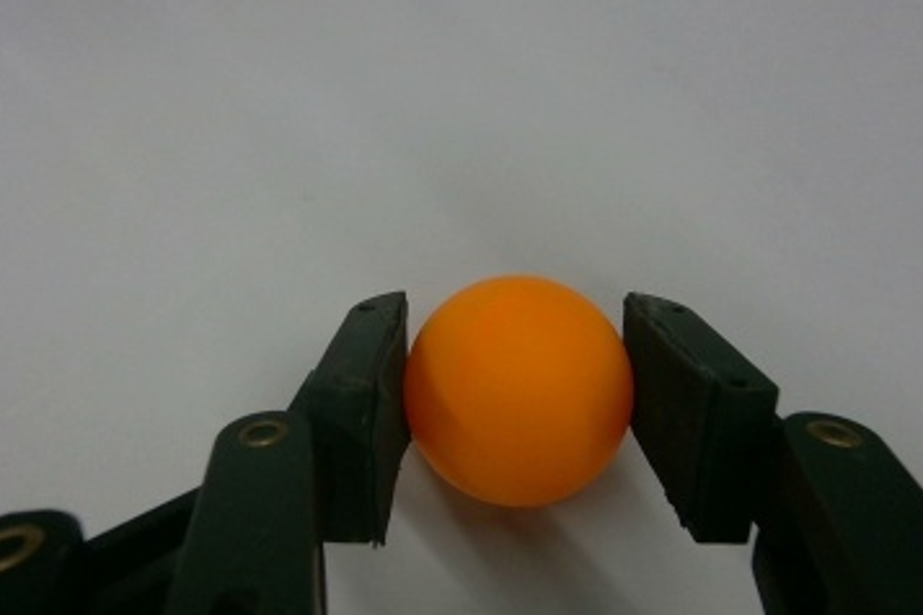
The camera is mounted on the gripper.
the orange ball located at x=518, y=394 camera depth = 76 millimeters
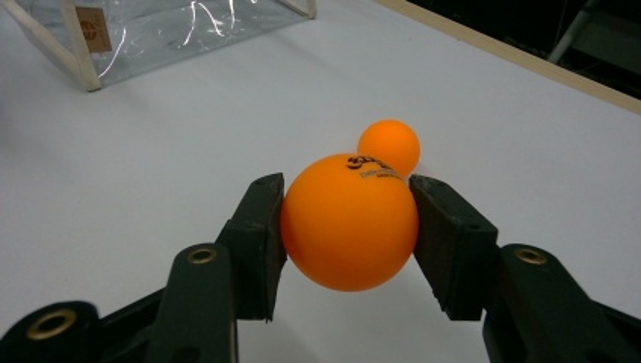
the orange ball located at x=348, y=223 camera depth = 78 millimeters
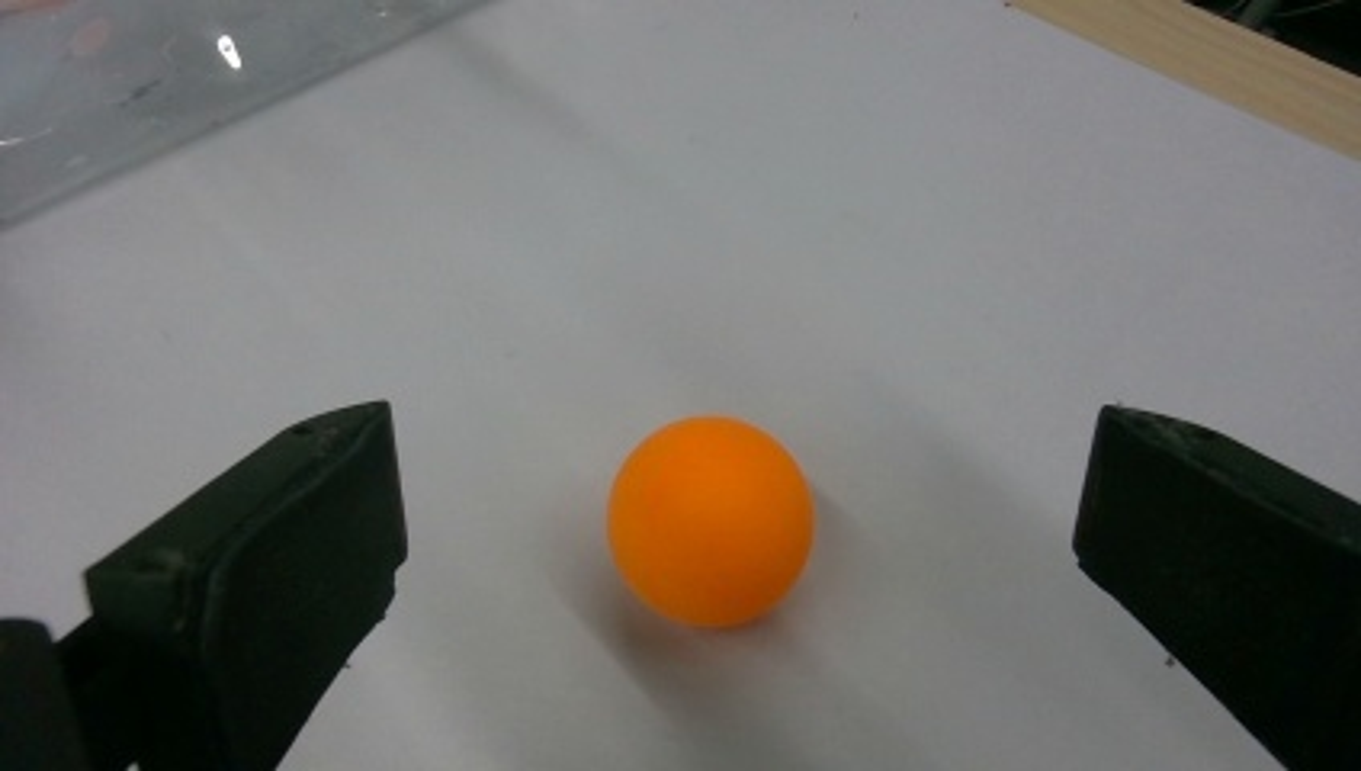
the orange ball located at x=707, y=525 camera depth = 118 millimeters
